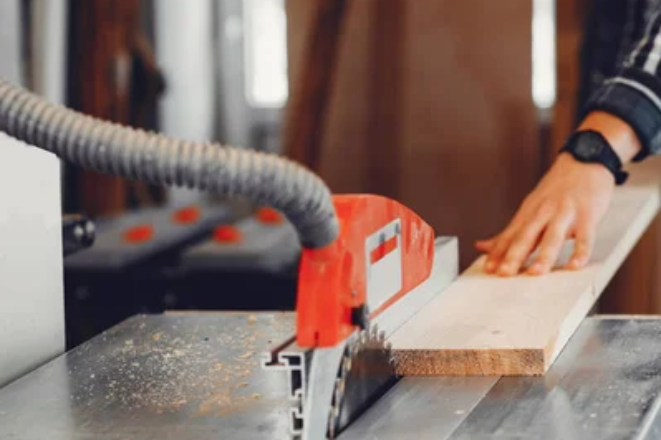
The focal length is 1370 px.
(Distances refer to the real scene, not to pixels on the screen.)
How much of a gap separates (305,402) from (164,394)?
219 mm

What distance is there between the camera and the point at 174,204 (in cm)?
366

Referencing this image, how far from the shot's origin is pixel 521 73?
302 cm

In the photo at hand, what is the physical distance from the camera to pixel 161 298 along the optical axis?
9.01ft

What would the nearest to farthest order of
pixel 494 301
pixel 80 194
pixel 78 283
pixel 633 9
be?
pixel 494 301
pixel 633 9
pixel 78 283
pixel 80 194

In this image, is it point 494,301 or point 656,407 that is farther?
point 494,301

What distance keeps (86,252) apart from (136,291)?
5.0 inches

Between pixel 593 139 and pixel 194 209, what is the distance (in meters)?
1.66

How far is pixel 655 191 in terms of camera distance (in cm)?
202

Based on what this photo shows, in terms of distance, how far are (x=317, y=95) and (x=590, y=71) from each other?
830 mm

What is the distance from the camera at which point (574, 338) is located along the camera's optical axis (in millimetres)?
1339

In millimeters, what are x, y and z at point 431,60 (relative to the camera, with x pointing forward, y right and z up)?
(3035, 224, 354)

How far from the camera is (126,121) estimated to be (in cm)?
348

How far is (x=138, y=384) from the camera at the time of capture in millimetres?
1221

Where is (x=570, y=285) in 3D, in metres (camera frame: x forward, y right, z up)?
(1.46, 0.26, -0.07)

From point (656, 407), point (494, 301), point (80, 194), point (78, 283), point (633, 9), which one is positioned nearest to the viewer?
point (656, 407)

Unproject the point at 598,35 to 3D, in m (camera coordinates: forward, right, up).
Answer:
(2.29, 0.45, 0.31)

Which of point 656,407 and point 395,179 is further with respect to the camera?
point 395,179

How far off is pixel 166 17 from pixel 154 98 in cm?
38

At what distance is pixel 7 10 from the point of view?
323 centimetres

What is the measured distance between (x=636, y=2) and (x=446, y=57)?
2.74 feet

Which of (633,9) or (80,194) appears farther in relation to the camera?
(80,194)

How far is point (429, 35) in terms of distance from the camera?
3.03 metres
